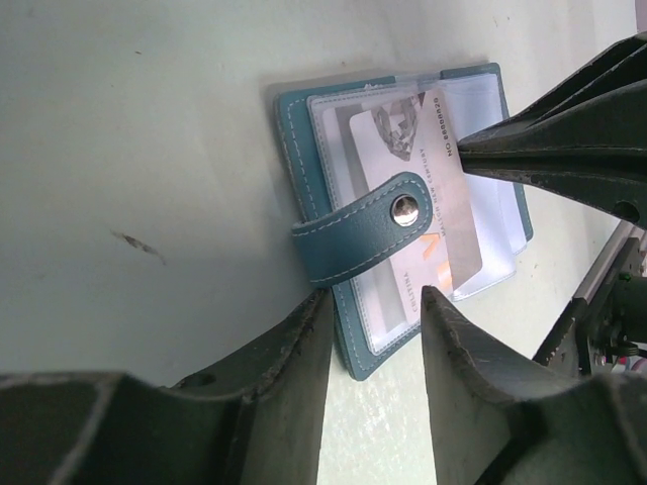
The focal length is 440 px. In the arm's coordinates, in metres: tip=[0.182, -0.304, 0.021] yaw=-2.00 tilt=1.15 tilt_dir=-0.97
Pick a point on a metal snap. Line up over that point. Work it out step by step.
Metal snap: at (405, 210)
Spot straight below the gripper: (355, 294)
Gap right in the picture ~ -0.003 m
Gap up in the picture ~ 0.028 m
Picture right, in the arm's axes = (cos(yaw), sin(yaw)) = (cos(-2.00), sin(-2.00)) = (-0.416, -0.909)
Picture up, in the arm's axes = (-sin(yaw), cos(yaw)) = (0.909, -0.416)
Move = gap right * picture right + gap up * picture up = -0.003 * (-0.416, -0.909) + 0.028 * (0.909, -0.416) = (0.027, -0.009) m
Target = tip + move = (0.182, -0.304) + (0.027, -0.009) = (0.209, -0.313) m
Distance to move = sqrt(0.027**2 + (-0.009)**2) = 0.028 m
Lined up to begin with (within 0.02 m)? 0.028 >= 0.02, so no
